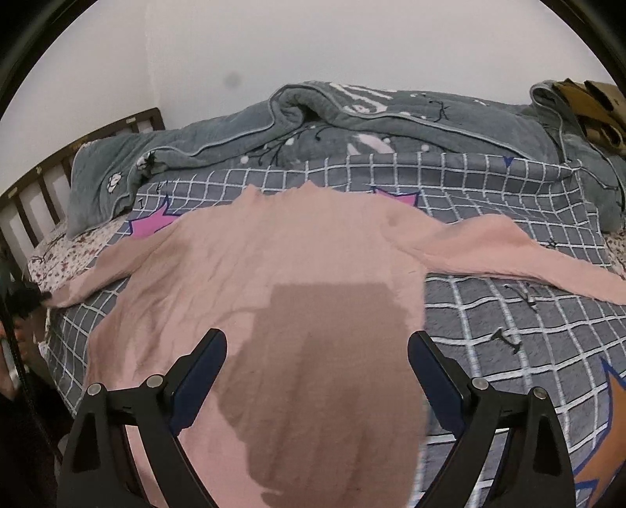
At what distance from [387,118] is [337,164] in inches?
5.81

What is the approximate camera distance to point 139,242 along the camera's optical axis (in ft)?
1.10

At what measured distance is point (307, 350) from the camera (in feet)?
0.56

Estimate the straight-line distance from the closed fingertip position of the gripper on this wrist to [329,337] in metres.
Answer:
0.05

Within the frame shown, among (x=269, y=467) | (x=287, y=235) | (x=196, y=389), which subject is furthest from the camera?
(x=287, y=235)

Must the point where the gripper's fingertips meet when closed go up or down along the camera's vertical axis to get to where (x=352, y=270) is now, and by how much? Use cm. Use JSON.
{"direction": "up", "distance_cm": 3.2}

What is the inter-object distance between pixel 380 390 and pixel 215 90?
113.1cm

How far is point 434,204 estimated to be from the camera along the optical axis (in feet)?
1.11

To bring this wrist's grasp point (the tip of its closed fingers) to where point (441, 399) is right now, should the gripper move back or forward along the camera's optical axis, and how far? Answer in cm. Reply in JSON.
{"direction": "back", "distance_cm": 5.8}

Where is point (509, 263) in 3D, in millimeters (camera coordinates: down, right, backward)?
(-3, 208, -202)

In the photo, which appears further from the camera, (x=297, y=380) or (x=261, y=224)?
(x=261, y=224)

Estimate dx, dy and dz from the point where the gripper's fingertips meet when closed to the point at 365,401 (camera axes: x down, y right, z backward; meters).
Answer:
(0.049, 0.029, -0.004)

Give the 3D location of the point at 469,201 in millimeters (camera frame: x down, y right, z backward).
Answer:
(-107, 249, -330)

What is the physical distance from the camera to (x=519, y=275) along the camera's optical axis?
0.19m

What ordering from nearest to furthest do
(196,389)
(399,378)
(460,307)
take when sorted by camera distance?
(196,389) → (399,378) → (460,307)

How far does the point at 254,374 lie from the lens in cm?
15.8

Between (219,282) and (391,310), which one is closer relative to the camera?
(391,310)

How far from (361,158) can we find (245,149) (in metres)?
0.26

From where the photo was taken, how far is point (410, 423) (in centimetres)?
11.6

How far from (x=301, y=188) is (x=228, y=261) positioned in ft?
0.65

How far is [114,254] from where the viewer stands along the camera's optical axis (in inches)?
12.04

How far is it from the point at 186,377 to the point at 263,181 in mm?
441

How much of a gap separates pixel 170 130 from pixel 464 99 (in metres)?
0.92

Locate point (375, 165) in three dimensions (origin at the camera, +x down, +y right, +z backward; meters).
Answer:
(-0.179, 0.103, -0.394)

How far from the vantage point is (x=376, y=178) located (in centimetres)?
40.4

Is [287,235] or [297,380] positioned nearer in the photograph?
[297,380]

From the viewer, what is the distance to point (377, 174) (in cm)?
40.0
